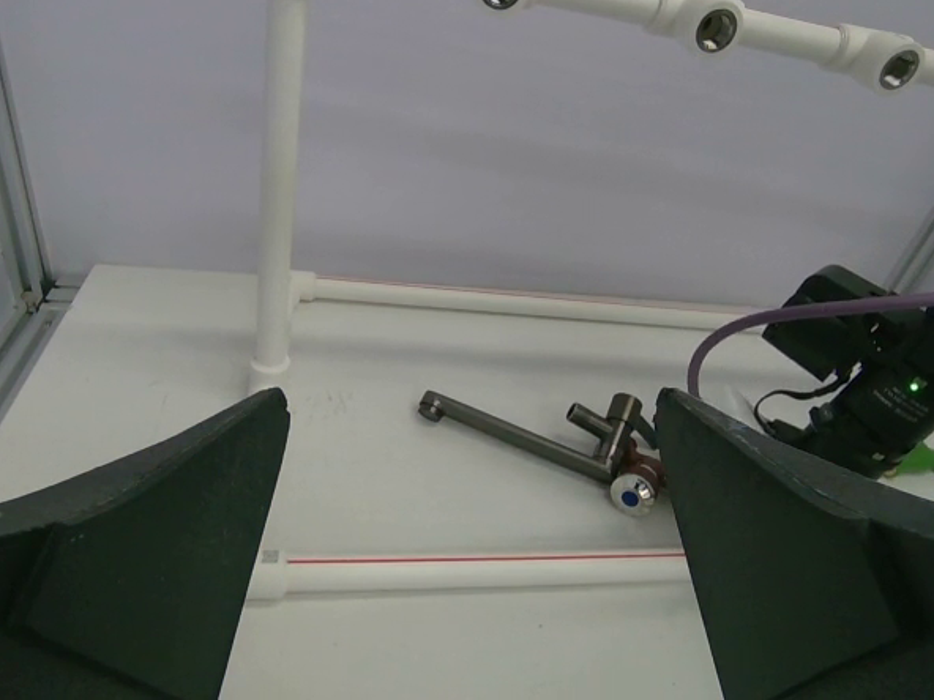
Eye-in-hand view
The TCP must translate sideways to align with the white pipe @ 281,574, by 5 inches left.
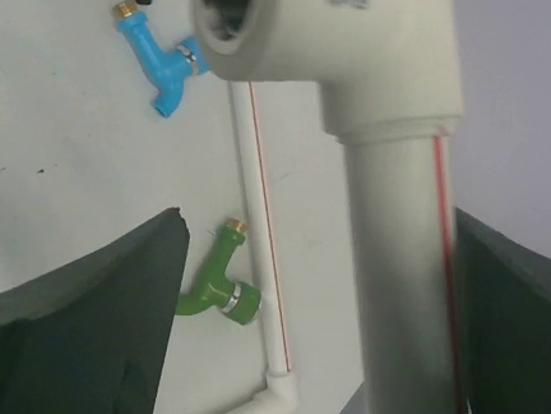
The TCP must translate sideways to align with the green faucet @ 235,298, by 3 inches left.
